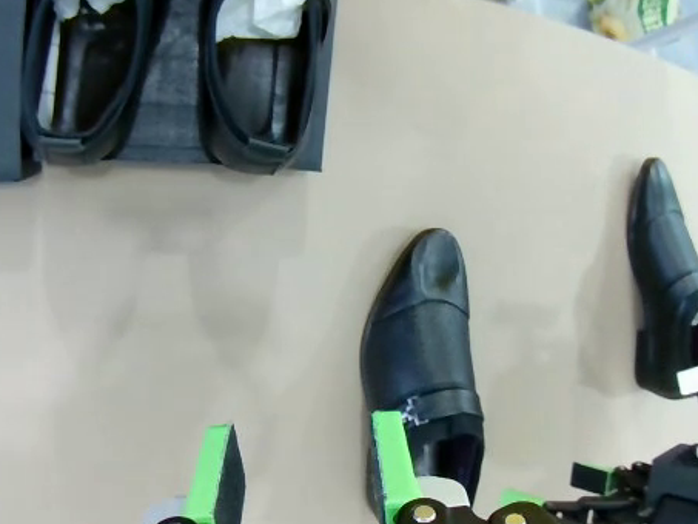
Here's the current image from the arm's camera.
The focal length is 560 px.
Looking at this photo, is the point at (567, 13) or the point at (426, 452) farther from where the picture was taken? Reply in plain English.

The point at (567, 13) is more distant.

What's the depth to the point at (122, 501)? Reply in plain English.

The camera is 41.8 centimeters from the point at (122, 501).

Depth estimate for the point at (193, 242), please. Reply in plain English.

Depth: 44.3 centimeters.

